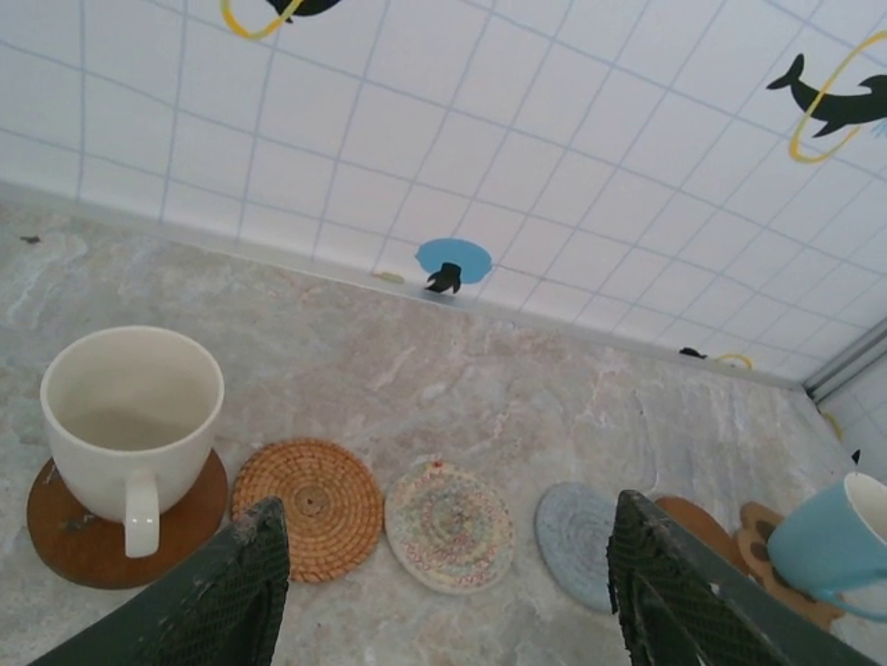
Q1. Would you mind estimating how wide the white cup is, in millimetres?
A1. 87mm.

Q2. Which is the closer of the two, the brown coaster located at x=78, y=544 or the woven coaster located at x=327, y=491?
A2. The brown coaster.

